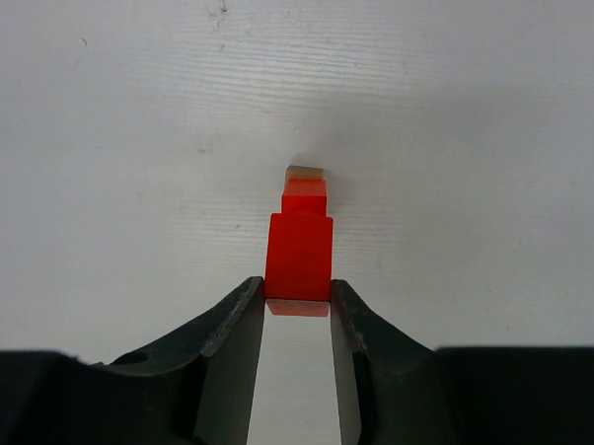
the tan block seen at (x=305, y=174) approach depth from the gripper tips: 5 inches
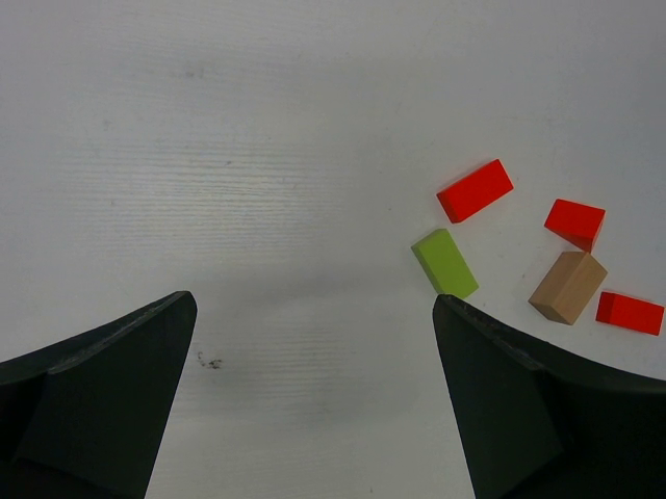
the bright red wooden block seen at (x=475, y=190) approach depth from the gripper tips: 5 inches
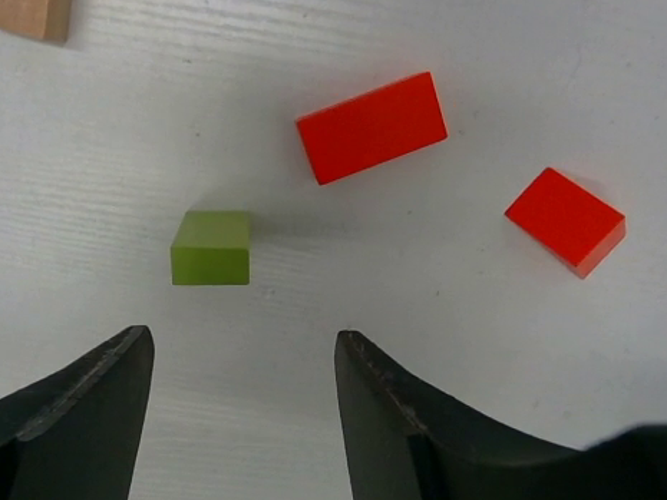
the red block seen at (x=370, y=128) approach depth from the gripper tips: 3 inches
